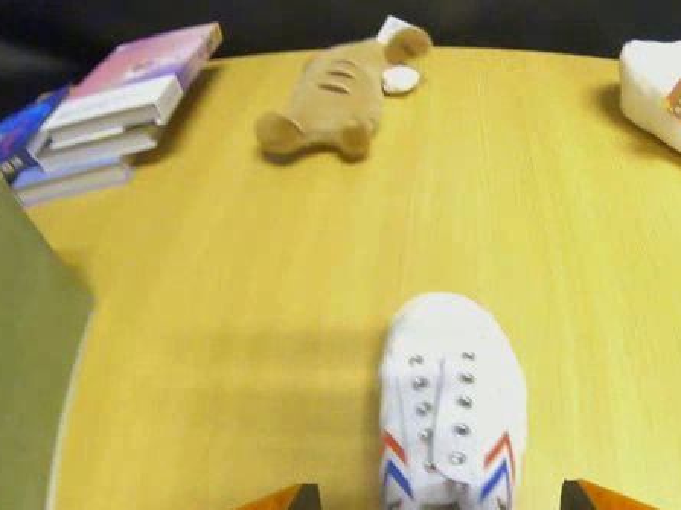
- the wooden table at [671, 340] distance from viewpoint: 10.9 inches.
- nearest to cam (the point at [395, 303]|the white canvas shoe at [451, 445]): The white canvas shoe at [451, 445].
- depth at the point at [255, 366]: 13.3 inches.
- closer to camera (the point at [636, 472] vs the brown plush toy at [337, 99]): The point at [636, 472].
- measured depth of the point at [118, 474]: 11.7 inches.
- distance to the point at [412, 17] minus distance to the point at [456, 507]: 18.8 inches.
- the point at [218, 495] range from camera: 10.8 inches.
